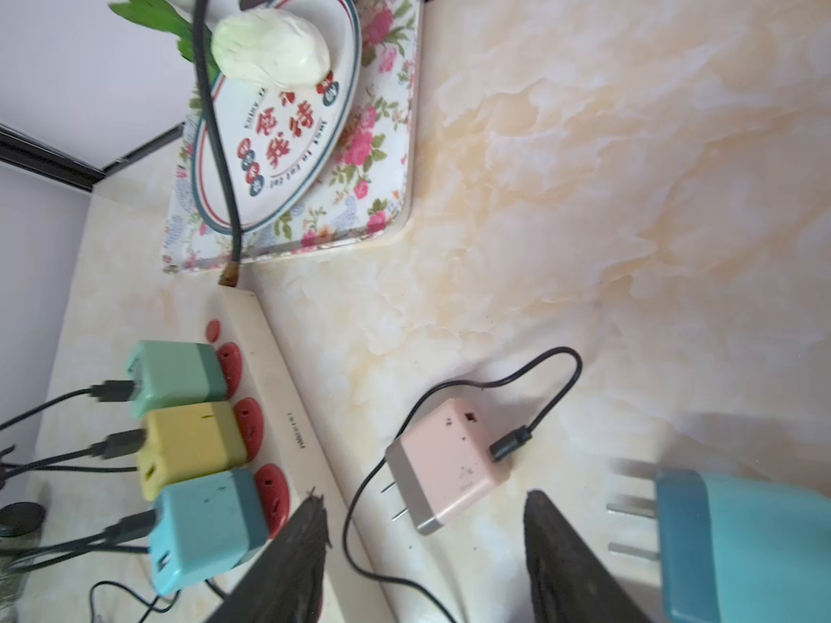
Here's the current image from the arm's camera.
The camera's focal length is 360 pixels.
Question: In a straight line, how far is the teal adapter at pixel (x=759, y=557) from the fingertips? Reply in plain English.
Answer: The distance from the fingertips to the teal adapter at pixel (x=759, y=557) is 0.101 meters.

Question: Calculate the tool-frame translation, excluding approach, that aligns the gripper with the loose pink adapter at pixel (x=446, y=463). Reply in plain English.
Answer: In the gripper's frame, pointing the fingers straight at the loose pink adapter at pixel (x=446, y=463) calls for a shift of 0.009 meters to the right and 0.041 meters down.

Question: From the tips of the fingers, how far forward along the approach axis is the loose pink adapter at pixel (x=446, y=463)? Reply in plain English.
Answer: The approach depth from the fingertips to the loose pink adapter at pixel (x=446, y=463) is about 0.054 meters.

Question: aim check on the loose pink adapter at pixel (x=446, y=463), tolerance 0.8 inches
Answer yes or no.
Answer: No.

